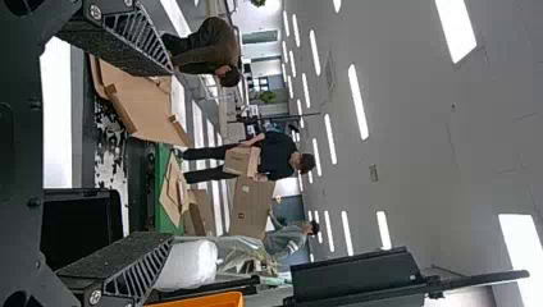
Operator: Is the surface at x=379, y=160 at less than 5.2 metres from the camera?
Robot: yes
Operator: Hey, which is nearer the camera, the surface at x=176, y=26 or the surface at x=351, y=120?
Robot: surface at x=176, y=26
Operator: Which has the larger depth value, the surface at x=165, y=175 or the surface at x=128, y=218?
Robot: surface at x=165, y=175
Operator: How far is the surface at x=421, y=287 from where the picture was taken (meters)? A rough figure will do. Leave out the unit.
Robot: 1.5
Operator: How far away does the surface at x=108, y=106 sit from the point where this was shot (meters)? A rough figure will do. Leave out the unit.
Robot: 2.0
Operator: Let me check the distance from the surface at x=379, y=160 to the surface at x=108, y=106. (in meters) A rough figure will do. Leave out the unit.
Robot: 3.4
